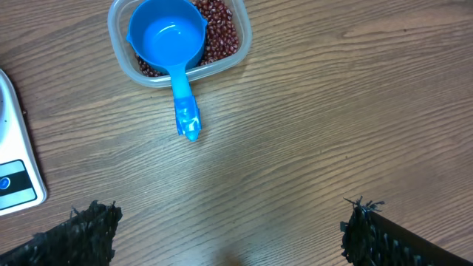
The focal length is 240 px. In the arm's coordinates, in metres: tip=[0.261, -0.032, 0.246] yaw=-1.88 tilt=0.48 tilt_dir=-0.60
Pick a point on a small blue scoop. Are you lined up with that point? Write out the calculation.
Small blue scoop: at (168, 23)
Where the gripper would land: (208, 161)
Gap right in the picture ≈ -0.056 m
Gap up in the picture ≈ 0.187 m
Picture right, in the arm's axes = (cos(yaw), sin(yaw)) = (cos(-1.88), sin(-1.88)) = (-0.304, -0.953)
Picture up, in the arm's axes = (-sin(yaw), cos(yaw)) = (0.953, -0.304)
Move = gap right × picture right + gap up × picture up = -0.056 × (-0.304, -0.953) + 0.187 × (0.953, -0.304) = (0.195, -0.003) m
New position = tip + move = (0.261, -0.032) + (0.195, -0.003) = (0.456, -0.035) m
Distance to move = √(0.195² + (-0.003)²) = 0.195 m
Lined up (within 0.02 m)? 0.195 ≥ 0.02, so no
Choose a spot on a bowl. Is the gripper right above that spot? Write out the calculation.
Bowl: at (123, 49)
Where the gripper would land: (208, 161)
Gap right in the picture ≈ -0.102 m
Gap up in the picture ≈ 0.135 m
Picture right, in the arm's axes = (cos(yaw), sin(yaw)) = (cos(-1.88), sin(-1.88)) = (-0.304, -0.953)
Picture up, in the arm's axes = (-sin(yaw), cos(yaw)) = (0.953, -0.304)
Move = gap right × picture right + gap up × picture up = -0.102 × (-0.304, -0.953) + 0.135 × (0.953, -0.304) = (0.160, 0.056) m
New position = tip + move = (0.261, -0.032) + (0.160, 0.056) = (0.421, 0.024) m
Distance to move = √(0.160² + 0.056²) = 0.170 m
Lined up (within 0.02 m)? 0.170 ≥ 0.02, so no
